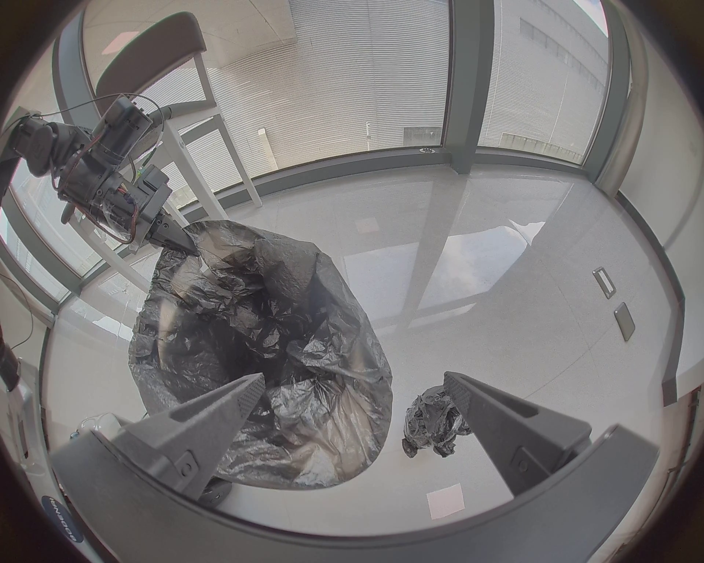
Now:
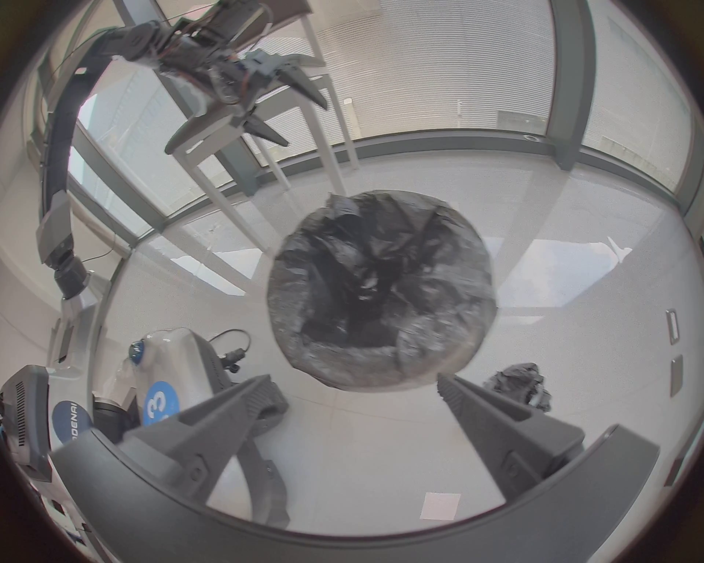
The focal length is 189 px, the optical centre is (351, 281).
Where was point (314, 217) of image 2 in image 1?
[190, 287]
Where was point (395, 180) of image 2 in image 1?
[297, 215]
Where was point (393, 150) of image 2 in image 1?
[295, 183]
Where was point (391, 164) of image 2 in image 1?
[294, 198]
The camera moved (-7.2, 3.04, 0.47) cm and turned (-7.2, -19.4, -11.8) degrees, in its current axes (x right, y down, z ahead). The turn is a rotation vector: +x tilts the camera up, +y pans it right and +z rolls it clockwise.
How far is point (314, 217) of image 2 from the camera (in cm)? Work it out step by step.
In image 1: (190, 287)
Lens distortion: too large to triangulate
Depth by eye ≈ 23.7 cm
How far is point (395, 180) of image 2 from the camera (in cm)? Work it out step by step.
In image 1: (297, 215)
Lens distortion: too large to triangulate
Depth by eye ≈ 61.2 cm
